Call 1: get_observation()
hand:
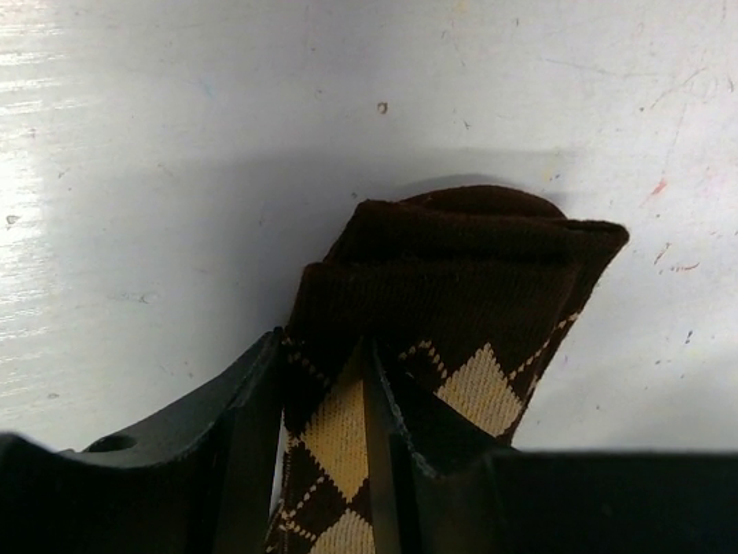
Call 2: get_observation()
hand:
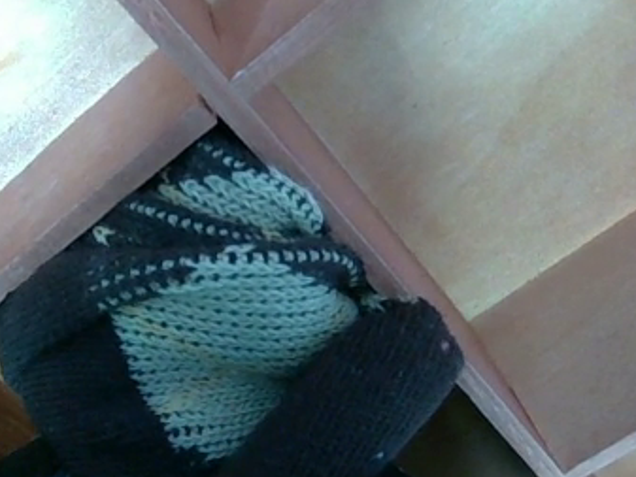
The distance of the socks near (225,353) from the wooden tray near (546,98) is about 8.3 centimetres.
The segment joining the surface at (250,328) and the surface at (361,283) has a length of 1.7 centimetres.
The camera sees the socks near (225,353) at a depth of 9.2 centimetres.
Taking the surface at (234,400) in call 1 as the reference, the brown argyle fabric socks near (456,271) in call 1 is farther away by 4.6 centimetres.
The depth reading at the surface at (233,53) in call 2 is 9.2 centimetres.
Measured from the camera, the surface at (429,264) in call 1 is 13.8 centimetres away.
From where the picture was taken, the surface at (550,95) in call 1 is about 14.9 centimetres away.
